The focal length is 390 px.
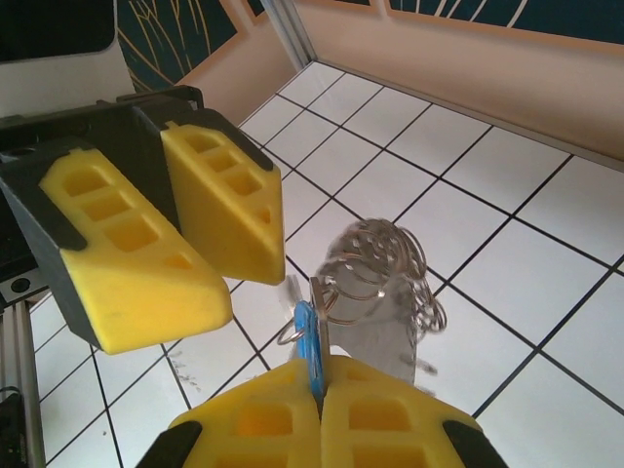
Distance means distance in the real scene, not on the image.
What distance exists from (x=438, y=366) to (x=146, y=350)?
1.234 feet

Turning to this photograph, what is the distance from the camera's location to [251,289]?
0.497 meters

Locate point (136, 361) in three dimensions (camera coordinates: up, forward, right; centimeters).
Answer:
(-16.5, 51.2, -23.5)

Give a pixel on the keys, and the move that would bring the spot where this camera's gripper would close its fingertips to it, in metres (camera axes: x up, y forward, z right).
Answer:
(305, 346), offset (0.012, -0.012, -0.003)

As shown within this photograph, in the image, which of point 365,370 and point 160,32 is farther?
point 160,32

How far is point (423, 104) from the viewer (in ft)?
1.806

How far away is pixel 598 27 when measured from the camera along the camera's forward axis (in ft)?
1.087

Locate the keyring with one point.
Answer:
(385,257)

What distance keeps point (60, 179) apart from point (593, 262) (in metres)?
0.407

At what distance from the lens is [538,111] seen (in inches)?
17.17

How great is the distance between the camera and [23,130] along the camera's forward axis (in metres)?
0.116

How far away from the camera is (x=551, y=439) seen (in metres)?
0.293

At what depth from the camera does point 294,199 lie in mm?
555

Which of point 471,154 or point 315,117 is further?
point 315,117

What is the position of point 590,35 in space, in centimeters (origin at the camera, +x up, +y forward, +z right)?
(18.0, 34.0, 24.8)

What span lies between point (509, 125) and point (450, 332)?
27.3cm

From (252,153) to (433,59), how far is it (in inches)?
18.63

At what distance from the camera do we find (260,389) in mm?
75
